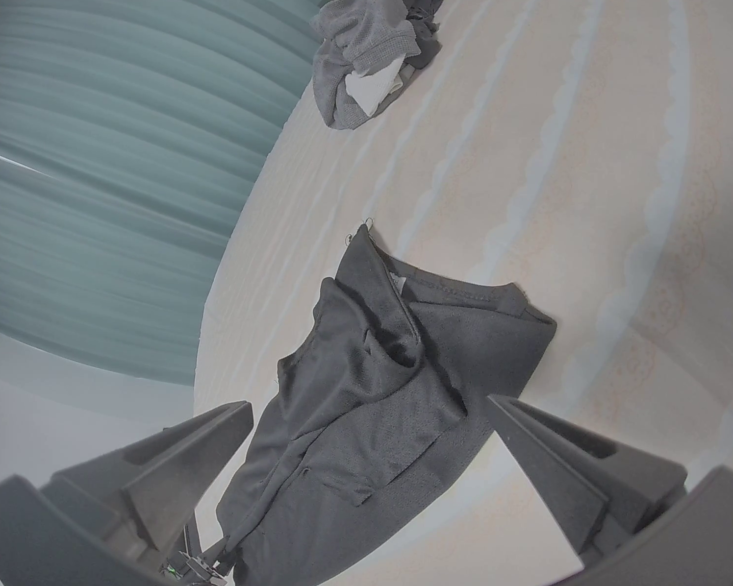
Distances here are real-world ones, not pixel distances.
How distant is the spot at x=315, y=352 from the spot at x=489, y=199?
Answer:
19.8 cm
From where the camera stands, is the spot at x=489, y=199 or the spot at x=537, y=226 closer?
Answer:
the spot at x=537, y=226
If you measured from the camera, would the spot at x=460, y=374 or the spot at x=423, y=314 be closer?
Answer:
the spot at x=460, y=374
